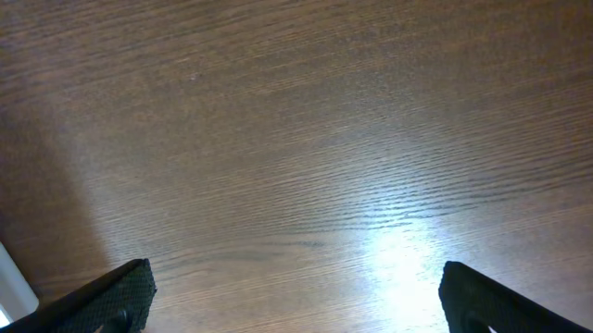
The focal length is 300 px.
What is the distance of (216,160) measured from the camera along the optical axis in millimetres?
228

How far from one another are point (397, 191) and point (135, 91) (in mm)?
210

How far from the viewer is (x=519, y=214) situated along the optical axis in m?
0.260

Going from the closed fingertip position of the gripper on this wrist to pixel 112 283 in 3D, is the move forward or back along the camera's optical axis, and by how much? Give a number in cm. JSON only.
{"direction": "back", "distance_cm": 2.0}

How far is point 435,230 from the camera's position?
0.856ft

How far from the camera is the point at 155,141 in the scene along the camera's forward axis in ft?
0.722

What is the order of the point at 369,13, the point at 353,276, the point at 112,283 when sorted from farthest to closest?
1. the point at 353,276
2. the point at 369,13
3. the point at 112,283

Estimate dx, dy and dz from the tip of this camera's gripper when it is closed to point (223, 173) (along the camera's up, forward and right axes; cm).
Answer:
(2.9, 13.7, -5.4)

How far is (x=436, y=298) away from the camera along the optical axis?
28.8cm

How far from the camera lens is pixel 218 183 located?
0.769 feet

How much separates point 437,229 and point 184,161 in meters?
0.219

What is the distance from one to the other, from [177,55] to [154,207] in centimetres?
11.8

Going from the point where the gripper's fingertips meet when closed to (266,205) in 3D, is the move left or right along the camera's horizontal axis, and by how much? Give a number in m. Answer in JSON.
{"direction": "left", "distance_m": 0.022}

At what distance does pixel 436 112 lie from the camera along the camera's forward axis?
0.224 meters

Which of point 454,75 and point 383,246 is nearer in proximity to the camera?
point 454,75

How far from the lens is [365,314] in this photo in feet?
0.952

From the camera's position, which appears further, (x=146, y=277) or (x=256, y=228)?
(x=256, y=228)

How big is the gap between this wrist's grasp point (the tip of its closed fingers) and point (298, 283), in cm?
19.2

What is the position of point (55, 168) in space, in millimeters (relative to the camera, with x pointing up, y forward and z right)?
(-3, 223, -179)

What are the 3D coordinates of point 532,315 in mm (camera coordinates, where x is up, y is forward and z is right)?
(-31, 61, 49)

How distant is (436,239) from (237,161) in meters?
0.186

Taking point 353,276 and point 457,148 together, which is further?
point 353,276

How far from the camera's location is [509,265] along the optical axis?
279mm

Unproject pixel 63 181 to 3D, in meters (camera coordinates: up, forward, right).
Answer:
(-0.013, 0.227, -0.176)

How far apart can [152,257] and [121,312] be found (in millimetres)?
194

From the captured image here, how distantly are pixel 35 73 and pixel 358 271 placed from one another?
0.950 ft

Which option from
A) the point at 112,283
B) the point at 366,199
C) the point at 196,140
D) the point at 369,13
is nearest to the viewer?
the point at 112,283
